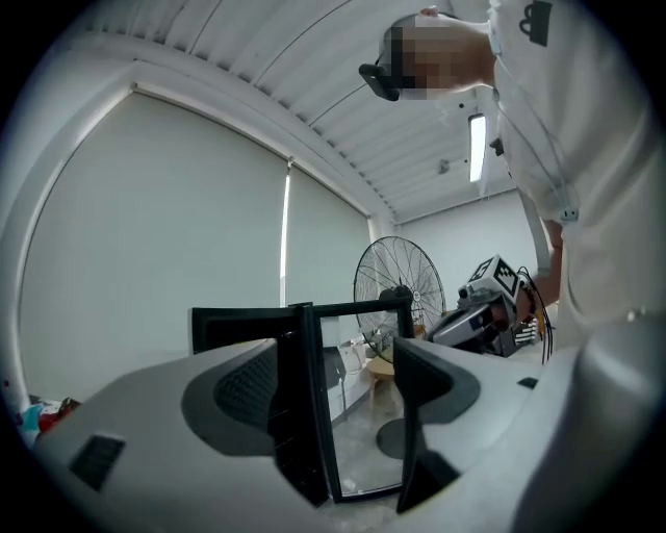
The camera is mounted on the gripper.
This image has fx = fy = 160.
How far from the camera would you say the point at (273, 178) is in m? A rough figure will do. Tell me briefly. The point at (273, 178) sits 1.4 m from the camera.
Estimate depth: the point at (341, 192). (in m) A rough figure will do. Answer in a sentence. From the lens, the point at (341, 192) is about 2.1 m away.
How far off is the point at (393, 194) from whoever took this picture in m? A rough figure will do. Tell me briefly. The point at (393, 194) is at a depth of 2.6 m.
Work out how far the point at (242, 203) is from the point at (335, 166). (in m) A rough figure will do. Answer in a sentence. In the real scene, the point at (242, 203) and the point at (335, 166) are separated by 1.3 m, point to point.
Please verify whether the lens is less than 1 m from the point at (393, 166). no
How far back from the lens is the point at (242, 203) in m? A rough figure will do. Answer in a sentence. As far as I can tell, the point at (242, 203) is 1.1 m from the camera.
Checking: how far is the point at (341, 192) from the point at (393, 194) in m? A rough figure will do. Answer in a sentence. The distance separating the point at (341, 192) and the point at (393, 194) is roughly 1.2 m.
